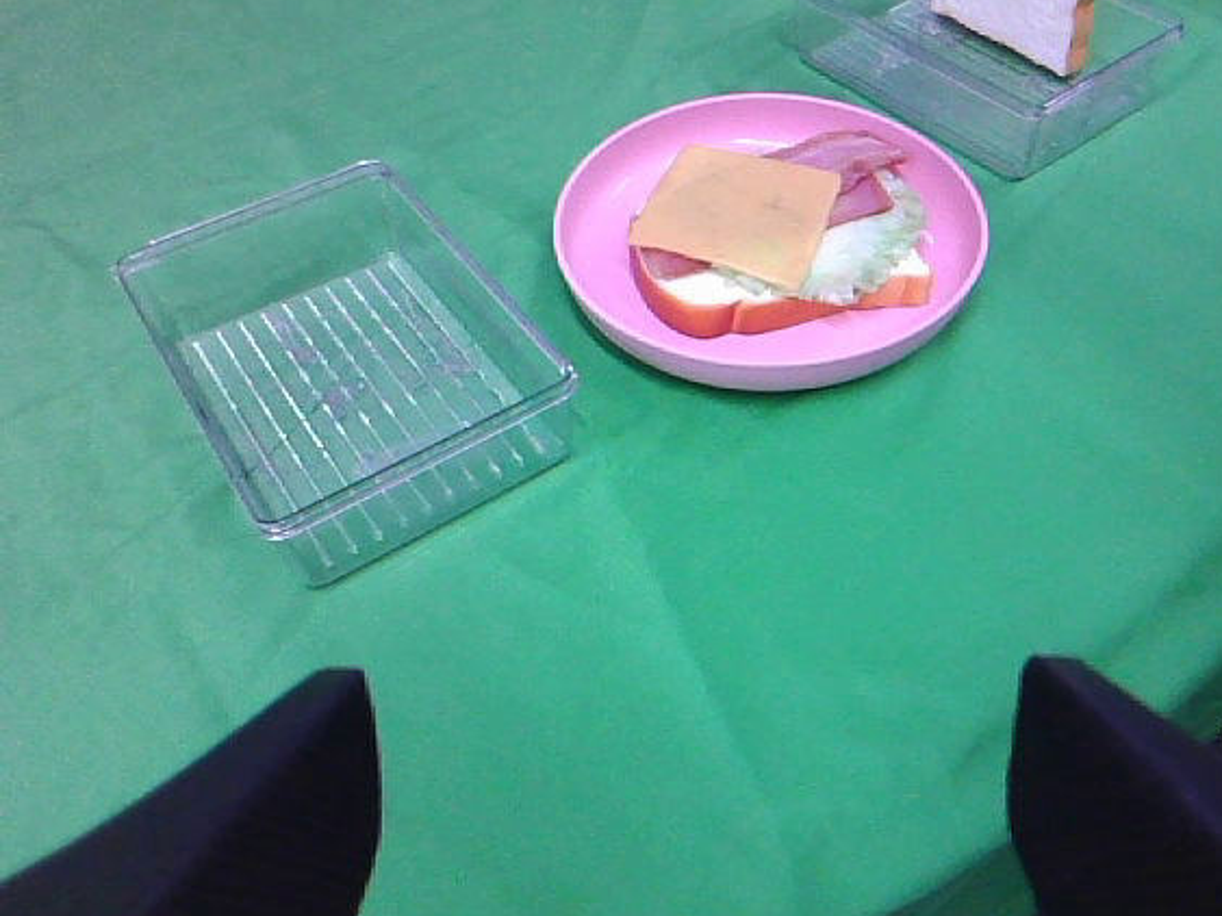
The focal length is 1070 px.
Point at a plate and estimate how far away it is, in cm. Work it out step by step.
Position in the image: (832, 350)
Edges: (554, 242), (986, 242)
Apparent size = 986 − 554 = 432 px
Physical size ≈ 20.7 cm
Depth = focal length × physical size ÷ apparent size = 1070 × 20.7 ÷ 432 = 51.3 cm
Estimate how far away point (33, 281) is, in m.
0.55
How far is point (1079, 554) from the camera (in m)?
0.43
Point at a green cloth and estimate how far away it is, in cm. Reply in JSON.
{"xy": [691, 687], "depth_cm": 39.5}
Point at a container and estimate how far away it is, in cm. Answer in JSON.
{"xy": [374, 393], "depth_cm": 49.4}
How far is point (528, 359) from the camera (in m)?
0.46
